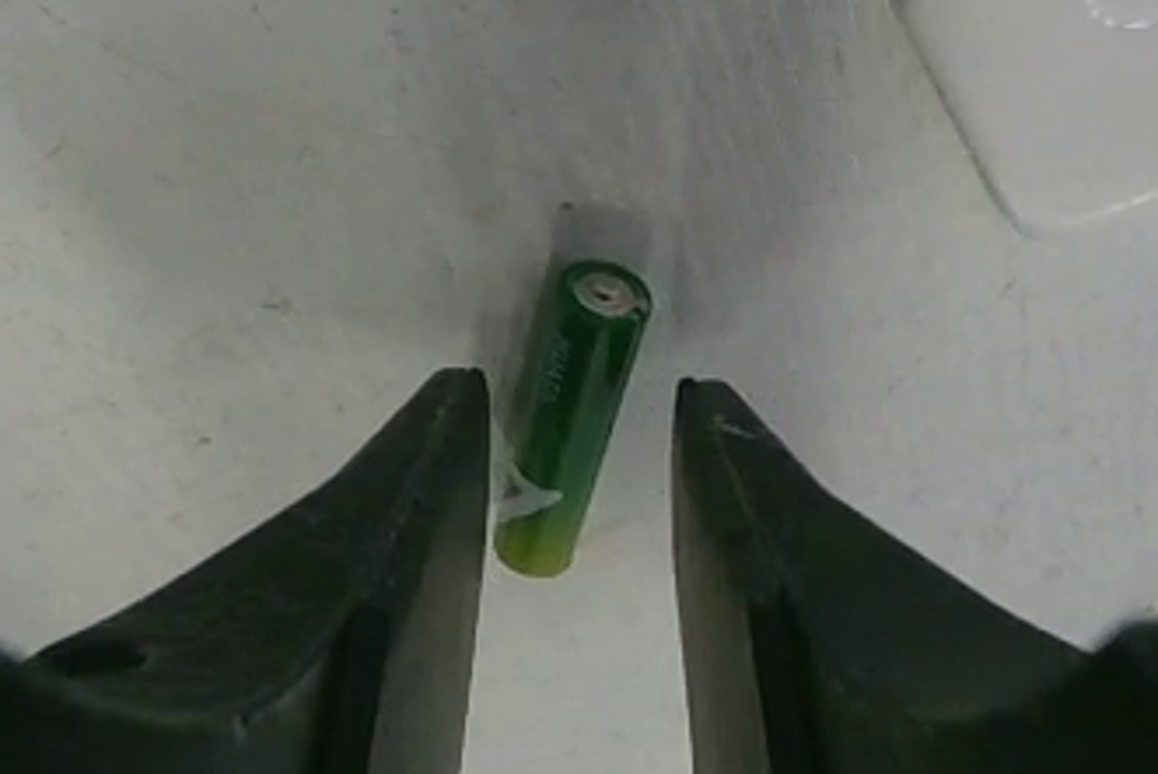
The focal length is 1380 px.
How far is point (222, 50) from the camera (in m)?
0.130
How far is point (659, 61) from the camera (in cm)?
13.1
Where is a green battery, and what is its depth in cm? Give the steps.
Position in the image: (596, 306)
Endpoints: (518, 403), (609, 431)
Apparent size = sqrt((609 - 518)^2 + (431 - 403)^2) = 95 px
Physical size ≈ 1.0 cm
Depth = focal length * physical size / apparent size = 1380 * 1.0 / 95 = 14.5 cm
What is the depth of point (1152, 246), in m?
0.146
